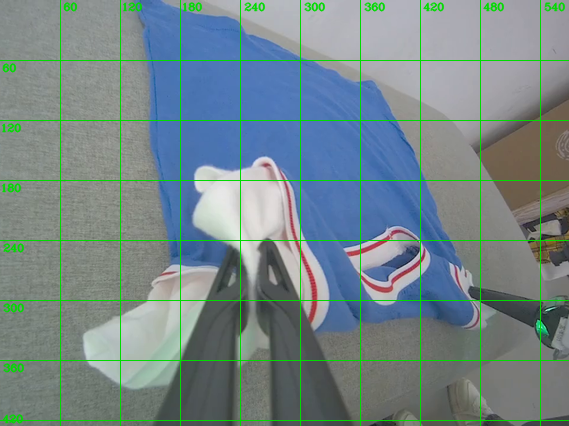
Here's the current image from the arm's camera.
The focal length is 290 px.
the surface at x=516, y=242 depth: 21.1 inches
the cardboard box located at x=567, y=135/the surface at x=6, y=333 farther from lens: The cardboard box located at x=567, y=135
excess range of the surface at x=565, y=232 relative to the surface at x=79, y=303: 42.6 inches
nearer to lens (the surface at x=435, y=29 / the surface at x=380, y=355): The surface at x=380, y=355
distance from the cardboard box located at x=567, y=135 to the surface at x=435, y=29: 22.0 inches
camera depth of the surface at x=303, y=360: 2.4 inches
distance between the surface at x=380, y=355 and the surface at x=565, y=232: 56.5 inches
